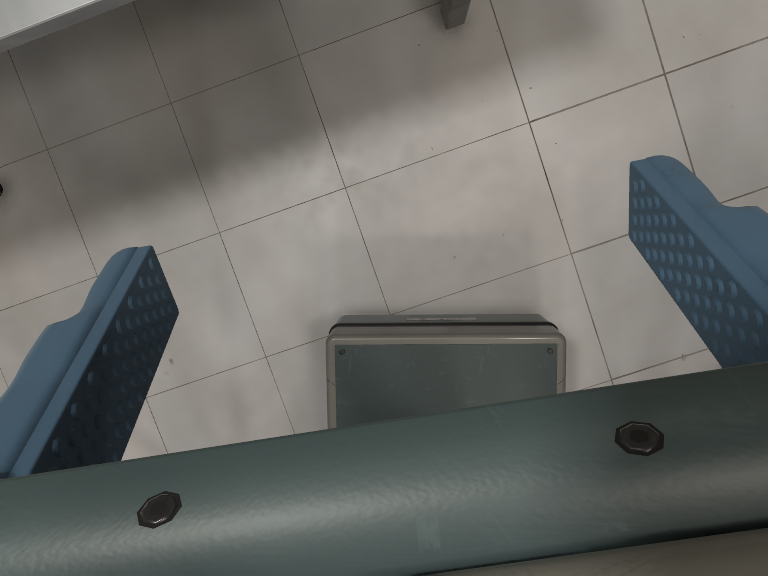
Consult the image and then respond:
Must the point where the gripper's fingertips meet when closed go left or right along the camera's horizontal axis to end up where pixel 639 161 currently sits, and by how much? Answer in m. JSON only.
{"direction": "right", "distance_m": 0.055}

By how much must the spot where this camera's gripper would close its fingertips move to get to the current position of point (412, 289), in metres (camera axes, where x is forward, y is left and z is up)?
(1.302, -0.059, -0.015)

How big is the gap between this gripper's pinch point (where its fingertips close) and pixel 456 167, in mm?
1298

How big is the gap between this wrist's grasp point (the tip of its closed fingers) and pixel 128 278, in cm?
6.0

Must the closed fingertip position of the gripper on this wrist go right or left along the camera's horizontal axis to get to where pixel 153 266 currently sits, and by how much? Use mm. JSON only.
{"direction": "left", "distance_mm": 55}

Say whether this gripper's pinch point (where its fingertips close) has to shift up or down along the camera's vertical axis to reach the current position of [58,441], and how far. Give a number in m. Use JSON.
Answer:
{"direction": "down", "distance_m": 0.036}

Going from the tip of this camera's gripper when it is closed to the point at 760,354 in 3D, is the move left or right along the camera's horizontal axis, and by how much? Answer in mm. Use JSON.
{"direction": "right", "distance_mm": 56}

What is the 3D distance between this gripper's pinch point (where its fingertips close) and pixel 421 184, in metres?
1.29

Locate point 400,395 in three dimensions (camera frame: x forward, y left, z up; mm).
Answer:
(1238, -30, -194)

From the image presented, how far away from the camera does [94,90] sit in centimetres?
144.2

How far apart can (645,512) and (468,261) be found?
4.600 feet

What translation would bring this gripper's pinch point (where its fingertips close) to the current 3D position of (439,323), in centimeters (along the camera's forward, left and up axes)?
(114.8, -10.4, -7.9)

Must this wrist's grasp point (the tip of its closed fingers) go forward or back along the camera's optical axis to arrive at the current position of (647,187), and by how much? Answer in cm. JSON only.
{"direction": "back", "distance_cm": 1.8}

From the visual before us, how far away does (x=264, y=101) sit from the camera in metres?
1.43

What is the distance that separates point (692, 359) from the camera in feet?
4.79

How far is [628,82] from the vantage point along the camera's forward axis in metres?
1.40

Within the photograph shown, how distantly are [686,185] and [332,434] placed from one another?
9.8 cm

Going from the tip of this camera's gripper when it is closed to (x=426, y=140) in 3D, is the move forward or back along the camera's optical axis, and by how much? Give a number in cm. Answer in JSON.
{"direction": "forward", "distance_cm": 126.3}

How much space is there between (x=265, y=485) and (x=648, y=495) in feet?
0.13

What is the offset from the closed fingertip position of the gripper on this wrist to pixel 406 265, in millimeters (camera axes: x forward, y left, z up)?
(1297, -46, 36)
